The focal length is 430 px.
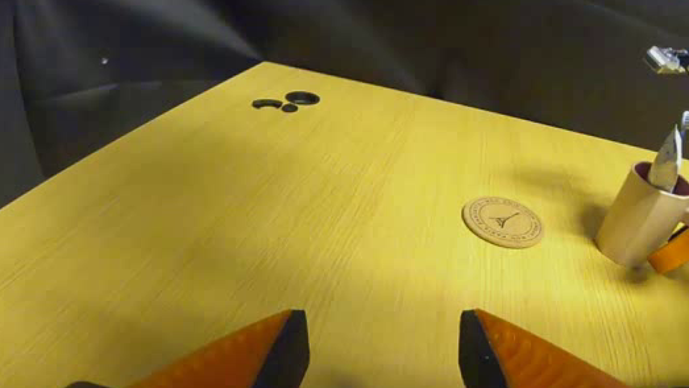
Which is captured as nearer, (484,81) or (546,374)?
(546,374)

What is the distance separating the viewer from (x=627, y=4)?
1.547ft

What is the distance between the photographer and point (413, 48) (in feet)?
2.081

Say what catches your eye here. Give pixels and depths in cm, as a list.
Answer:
- round cork coaster [502, 222]: 40.7 cm

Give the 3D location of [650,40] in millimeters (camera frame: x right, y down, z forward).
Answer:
(482, -260, 495)

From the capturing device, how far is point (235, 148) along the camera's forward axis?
469 millimetres

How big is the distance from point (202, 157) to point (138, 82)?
35.9cm

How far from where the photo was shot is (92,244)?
0.304 metres

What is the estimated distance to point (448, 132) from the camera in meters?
0.580

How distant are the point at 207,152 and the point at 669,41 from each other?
704 mm

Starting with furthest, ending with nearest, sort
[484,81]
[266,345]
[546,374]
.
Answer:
[484,81] > [266,345] > [546,374]

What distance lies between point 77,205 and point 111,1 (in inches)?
17.85

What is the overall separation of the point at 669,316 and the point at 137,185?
524 mm

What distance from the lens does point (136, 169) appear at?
0.400 meters

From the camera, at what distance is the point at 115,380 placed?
21.1 centimetres

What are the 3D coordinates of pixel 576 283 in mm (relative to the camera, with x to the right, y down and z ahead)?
(205, 99, 335)

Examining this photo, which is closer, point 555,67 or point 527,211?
point 527,211

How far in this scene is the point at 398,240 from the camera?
372 mm
